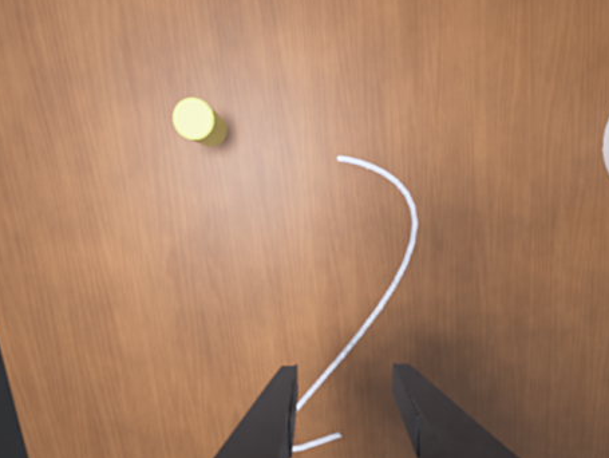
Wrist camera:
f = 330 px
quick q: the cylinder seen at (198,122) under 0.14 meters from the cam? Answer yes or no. no
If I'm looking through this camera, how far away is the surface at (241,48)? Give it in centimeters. 23.3 centimeters
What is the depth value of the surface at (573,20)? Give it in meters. 0.232 meters
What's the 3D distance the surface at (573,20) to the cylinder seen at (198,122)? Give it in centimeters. 26.6 centimeters
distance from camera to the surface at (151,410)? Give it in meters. 0.266 meters
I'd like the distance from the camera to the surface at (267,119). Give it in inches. 9.4 inches
